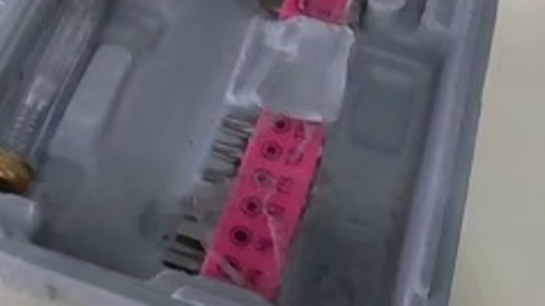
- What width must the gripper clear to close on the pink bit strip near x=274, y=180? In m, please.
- 0.017 m
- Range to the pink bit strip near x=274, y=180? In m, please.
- 0.207 m
